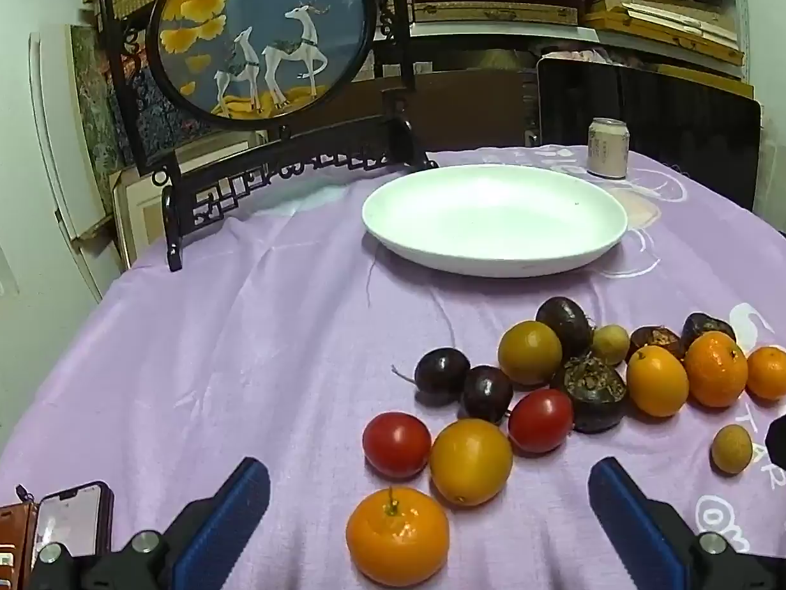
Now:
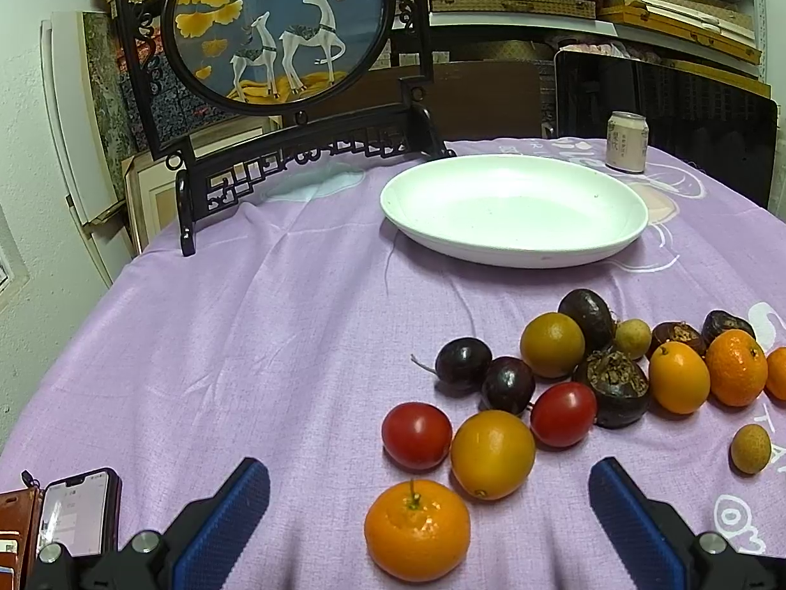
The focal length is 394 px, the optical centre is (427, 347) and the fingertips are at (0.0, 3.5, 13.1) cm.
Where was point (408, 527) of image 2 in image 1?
[387, 533]
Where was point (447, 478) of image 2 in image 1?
[427, 485]
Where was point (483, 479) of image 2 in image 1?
[462, 486]
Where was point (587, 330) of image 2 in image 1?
[565, 337]
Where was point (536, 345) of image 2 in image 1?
[514, 353]
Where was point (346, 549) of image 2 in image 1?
[330, 555]
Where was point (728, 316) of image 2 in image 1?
[708, 318]
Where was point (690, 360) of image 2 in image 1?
[668, 363]
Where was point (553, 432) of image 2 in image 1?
[531, 438]
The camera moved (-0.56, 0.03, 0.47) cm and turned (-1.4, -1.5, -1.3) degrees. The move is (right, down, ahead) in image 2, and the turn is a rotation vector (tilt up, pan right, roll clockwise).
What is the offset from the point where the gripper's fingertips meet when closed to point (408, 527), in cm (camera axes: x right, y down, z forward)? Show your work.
Same point in image 1: (387, 533)
Lens distortion: too large to triangulate
Estimated depth ≈ 12.7 cm
Right of the camera ≈ -0.7 cm
Down from the camera ≈ 6.3 cm
Offset = (right, down, depth) - fingertips = (-0.7, 6.3, 12.7) - (0.0, 3.5, 13.1) = (-0.7, 2.8, -0.4) cm
Between the fingers? no
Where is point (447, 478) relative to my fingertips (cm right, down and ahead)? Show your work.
Same point in image 1: (427, 485)
Lens distortion: small
With the camera's turn undone = (427, 485) rotated by (1.4, 1.5, 1.3) degrees = (434, 474)
Disparity in x = 434 - 447 = -13 px
Pixels from centre = 434 - 427 = 7 px
Depth = (focal length * move right - pixels from centre * move ahead) / disparity = (394 * (-0.56) - 7 * 0.47) / (-13) = (-220.64 - 3.29) / (-13) = -223.93 / (-13) = 17.2 cm
Right of the camera ≈ 0.9 cm
Down from the camera ≈ 5.9 cm
Offset = (right, down, depth) - fingertips = (0.9, 5.9, 17.2) - (0.0, 3.5, 13.1) = (0.9, 2.4, 4.1) cm
Between the fingers? no
